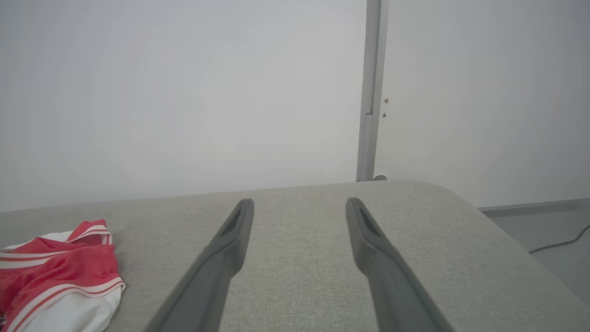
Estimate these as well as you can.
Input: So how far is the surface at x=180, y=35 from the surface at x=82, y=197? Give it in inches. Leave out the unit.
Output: 19.8
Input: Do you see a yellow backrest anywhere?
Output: no
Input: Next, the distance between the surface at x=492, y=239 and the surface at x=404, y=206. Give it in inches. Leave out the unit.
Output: 4.7
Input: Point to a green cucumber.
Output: not visible
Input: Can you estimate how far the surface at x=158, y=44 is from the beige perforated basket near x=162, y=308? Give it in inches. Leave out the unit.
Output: can't see any beige perforated basket
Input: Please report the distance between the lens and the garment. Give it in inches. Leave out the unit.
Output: 8.3
